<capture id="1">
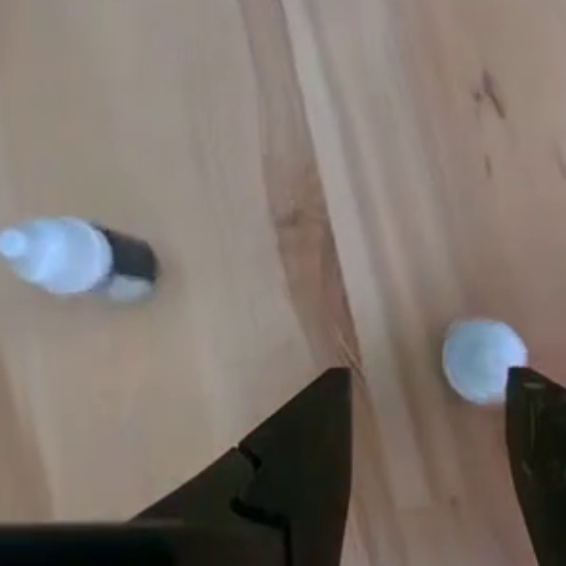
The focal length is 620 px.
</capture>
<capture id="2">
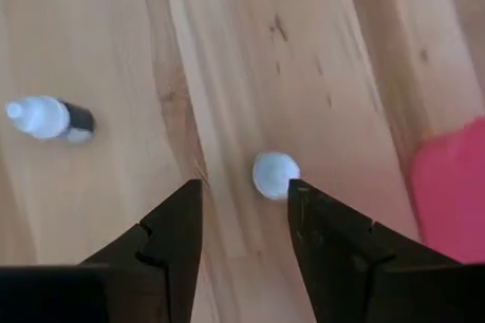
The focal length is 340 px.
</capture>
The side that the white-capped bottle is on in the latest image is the left.
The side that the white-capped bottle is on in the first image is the left.
